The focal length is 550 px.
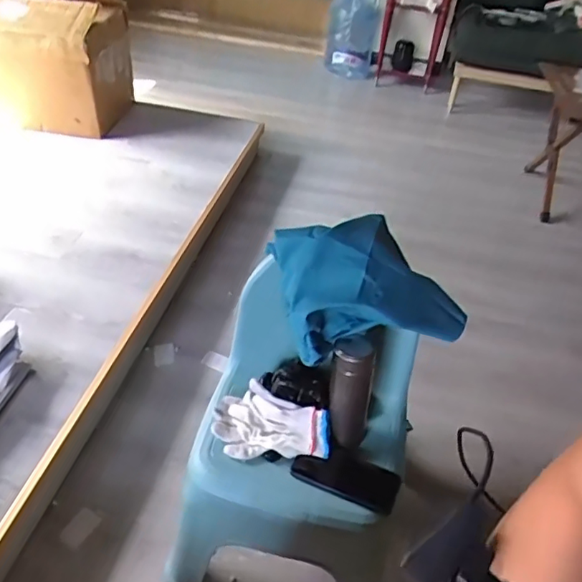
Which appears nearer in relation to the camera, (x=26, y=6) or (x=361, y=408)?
(x=361, y=408)

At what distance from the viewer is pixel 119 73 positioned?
1739 mm

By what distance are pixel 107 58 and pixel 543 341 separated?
1.540m

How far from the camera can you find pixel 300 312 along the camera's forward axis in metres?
0.813

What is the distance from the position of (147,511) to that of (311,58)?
2252 millimetres

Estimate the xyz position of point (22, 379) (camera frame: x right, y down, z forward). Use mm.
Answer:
(-521, 172, 1074)

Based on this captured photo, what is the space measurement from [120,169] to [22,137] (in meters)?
0.353

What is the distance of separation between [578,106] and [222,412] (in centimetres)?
185.4

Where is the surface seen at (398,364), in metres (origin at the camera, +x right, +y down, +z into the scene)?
(0.172, 0.117, 0.882)

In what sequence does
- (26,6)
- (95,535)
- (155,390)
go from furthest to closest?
(26,6), (155,390), (95,535)

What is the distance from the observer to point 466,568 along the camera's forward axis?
1.249 ft

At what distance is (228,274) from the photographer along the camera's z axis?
5.012 ft

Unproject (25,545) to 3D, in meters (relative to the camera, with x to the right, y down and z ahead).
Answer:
(-0.456, 0.438, 0.951)

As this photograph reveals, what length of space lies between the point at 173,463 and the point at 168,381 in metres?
0.187

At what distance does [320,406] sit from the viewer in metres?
0.849

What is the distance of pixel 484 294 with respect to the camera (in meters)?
1.606

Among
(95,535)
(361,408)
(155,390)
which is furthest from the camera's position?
(155,390)

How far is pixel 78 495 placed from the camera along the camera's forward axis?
3.401 ft

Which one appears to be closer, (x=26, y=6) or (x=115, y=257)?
(x=115, y=257)

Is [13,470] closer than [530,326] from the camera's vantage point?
Yes

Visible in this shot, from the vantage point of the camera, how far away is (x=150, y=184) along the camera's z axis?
162.8cm

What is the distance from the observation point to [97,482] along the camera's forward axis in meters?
1.066

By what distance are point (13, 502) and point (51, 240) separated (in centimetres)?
69.2
